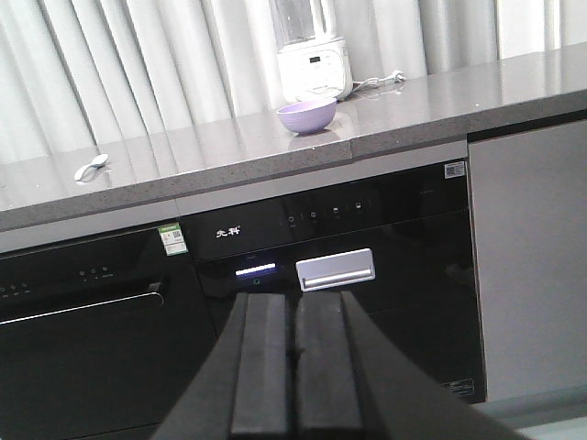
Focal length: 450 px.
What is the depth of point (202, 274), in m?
0.983
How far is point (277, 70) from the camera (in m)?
1.439
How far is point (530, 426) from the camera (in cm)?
113.3
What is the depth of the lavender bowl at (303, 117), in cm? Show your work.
Real size ≈ 11.6 cm
Edges: (281, 122), (334, 112)
Apparent size = √((334 - 281)² + (122 - 112)²) = 54 px
Depth = focal length × real size / apparent size = 450 × 11.6 / 54 = 96.7 cm
